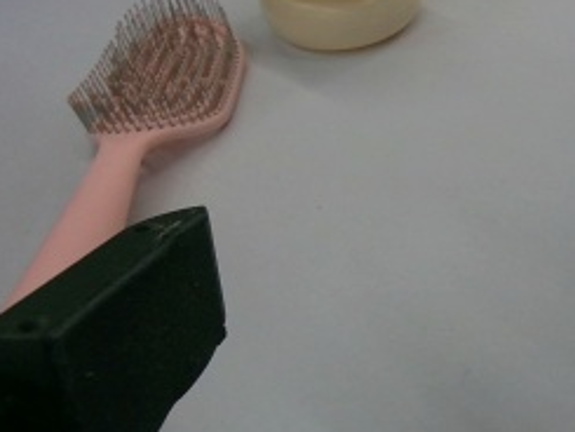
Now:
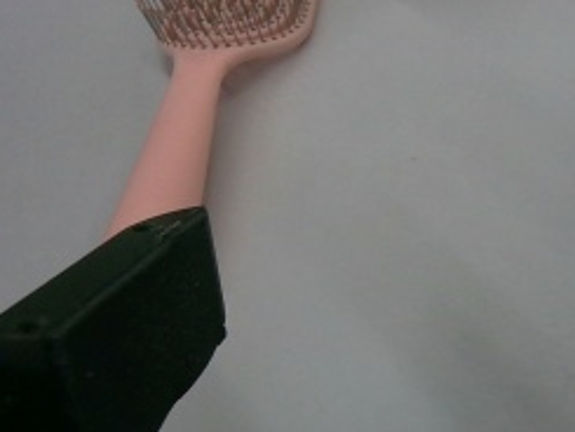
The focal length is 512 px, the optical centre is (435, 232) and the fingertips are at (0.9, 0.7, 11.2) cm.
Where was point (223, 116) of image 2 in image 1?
[143, 189]
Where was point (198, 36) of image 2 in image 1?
[124, 125]
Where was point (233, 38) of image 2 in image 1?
[155, 124]
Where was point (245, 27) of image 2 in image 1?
[167, 115]
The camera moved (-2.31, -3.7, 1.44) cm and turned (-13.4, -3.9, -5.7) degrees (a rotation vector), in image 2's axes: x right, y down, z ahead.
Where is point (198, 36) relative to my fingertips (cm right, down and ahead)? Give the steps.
In image 1: (124, 125)
Lens distortion: small
With the camera's turn undone = (124, 125) rotated by (13.4, 3.9, 5.7) degrees = (164, -33)
Shift in y = -33 - 36 = -69 px
Pixels from centre = -33 - 232 = -265 px
Depth = (focal length * move down - pixels from centre * move ahead) / shift = (512 * (-3.7) - (-265) * 1.44) / (-69) = (-1894.4 - (-381.6)) / (-69) = -1512.8 / (-69) = 21.9 cm
Right of the camera = (x - centre x) * depth / focal length = (198 - 435) * 21.9 / 512 = -10.1 cm
Down from the camera = (y - centre y) * depth / focal length = (36 - 232) * 21.9 / 512 = -8.4 cm
From the fingertips = (right, down, depth) - fingertips = (-10.1, -8.4, 21.9) - (0.9, 0.7, 11.2) = (-11.0, -9.1, 10.7) cm
Would the fingertips close on that exact spot? no
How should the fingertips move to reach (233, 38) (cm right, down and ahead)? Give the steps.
In image 1: (155, 124)
Lens distortion: small
With the camera's turn undone = (155, 124) rotated by (13.4, 3.9, 5.7) degrees = (196, -32)
Shift in y = -32 - 38 = -70 px
Pixels from centre = -32 - 232 = -264 px
Depth = (focal length * move down - pixels from centre * move ahead) / shift = (512 * (-3.7) - (-264) * 1.44) / (-70) = (-1894.4 - (-380.16)) / (-70) = -1514.24 / (-70) = 21.6 cm
Right of the camera = (x - centre x) * depth / focal length = (233 - 435) * 21.6 / 512 = -8.5 cm
Down from the camera = (y - centre y) * depth / focal length = (38 - 232) * 21.6 / 512 = -8.2 cm
From the fingertips = (right, down, depth) - fingertips = (-8.5, -8.2, 21.6) - (0.9, 0.7, 11.2) = (-9.4, -8.9, 10.4) cm
Would the fingertips close on that exact spot? no
